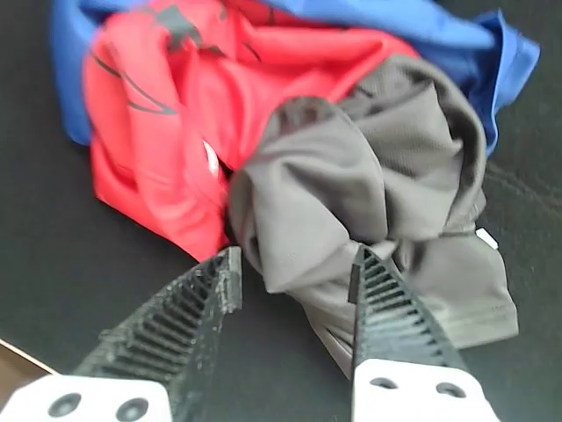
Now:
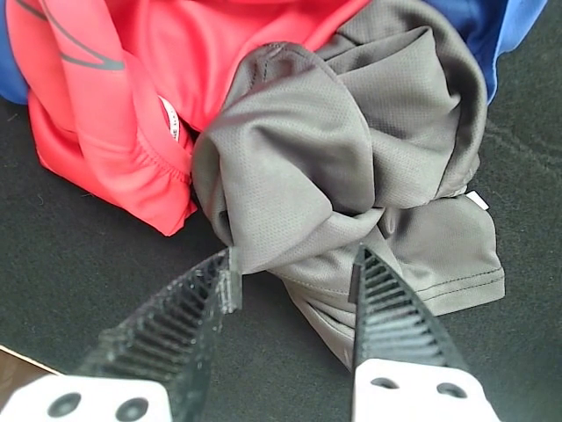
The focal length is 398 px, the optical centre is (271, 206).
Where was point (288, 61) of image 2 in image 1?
[312, 111]
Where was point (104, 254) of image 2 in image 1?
[144, 278]
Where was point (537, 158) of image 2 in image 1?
[542, 200]
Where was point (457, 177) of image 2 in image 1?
[462, 212]
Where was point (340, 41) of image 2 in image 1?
[356, 94]
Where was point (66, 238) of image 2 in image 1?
[111, 262]
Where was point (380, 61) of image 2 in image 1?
[390, 109]
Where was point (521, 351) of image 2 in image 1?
[538, 389]
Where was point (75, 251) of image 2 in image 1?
[118, 275]
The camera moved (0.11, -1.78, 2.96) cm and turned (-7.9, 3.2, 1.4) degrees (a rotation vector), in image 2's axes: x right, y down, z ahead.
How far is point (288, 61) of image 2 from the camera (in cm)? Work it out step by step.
Same point in image 1: (312, 111)
Lens distortion: small
With the camera's turn undone = (312, 111) rotated by (7.9, -3.2, -1.4) degrees = (288, 50)
Shift in y = 50 - 61 = -11 px
Pixels from centre = 50 - 206 = -156 px
Depth = (focal length * move down - pixels from centre * move ahead) / shift = (398 * (-1.78) - (-156) * 2.96) / (-11) = (-708.44 - (-461.76)) / (-11) = -246.68 / (-11) = 22.4 cm
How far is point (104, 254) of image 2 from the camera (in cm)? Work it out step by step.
Same point in image 1: (144, 278)
Lens distortion: small
With the camera's turn undone = (144, 278) rotated by (7.9, -3.2, -1.4) degrees = (122, 227)
Shift in y = 227 - 254 = -27 px
Pixels from centre = 227 - 206 = 21 px
Depth = (focal length * move down - pixels from centre * move ahead) / shift = (398 * (-1.78) - 21 * 2.96) / (-27) = (-708.44 - 62.16) / (-27) = -770.6 / (-27) = 28.5 cm
